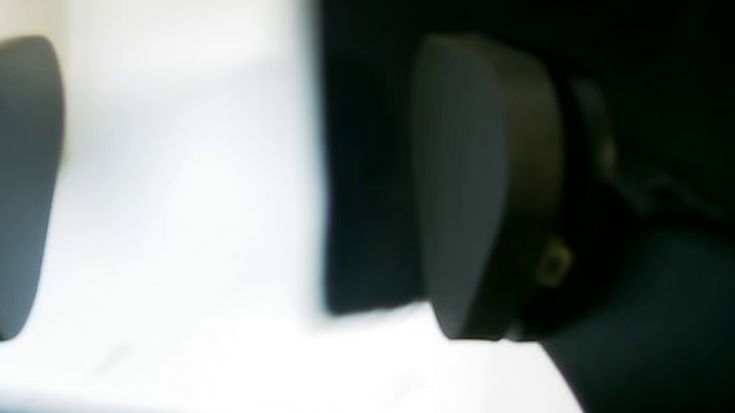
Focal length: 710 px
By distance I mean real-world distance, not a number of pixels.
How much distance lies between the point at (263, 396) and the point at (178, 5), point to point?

7.4 cm

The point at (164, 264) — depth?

12.7 cm

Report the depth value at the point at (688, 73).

15.4 cm

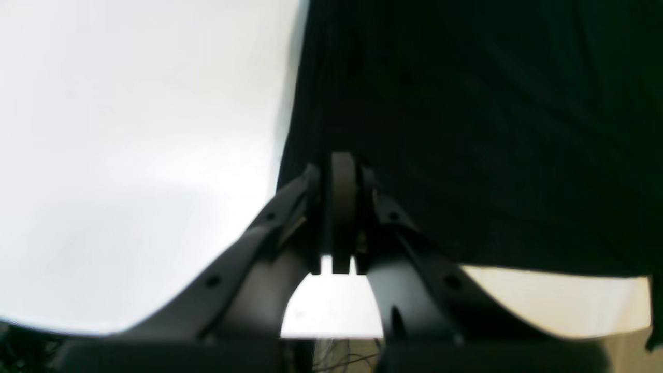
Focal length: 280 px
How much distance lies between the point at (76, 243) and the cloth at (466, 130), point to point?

24.6 cm

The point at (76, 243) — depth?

13.1 cm

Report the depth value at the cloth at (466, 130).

21.3 cm

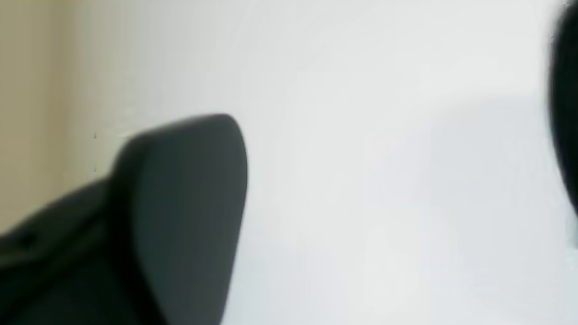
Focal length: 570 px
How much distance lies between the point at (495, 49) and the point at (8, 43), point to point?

40.8 cm

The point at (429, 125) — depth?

24.3 cm

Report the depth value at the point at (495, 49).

21.8 cm

